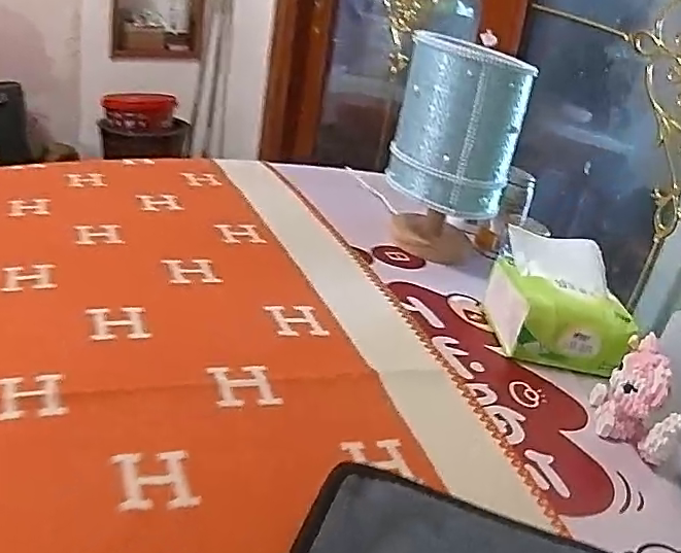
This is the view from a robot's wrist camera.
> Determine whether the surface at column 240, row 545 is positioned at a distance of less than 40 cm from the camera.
Yes.
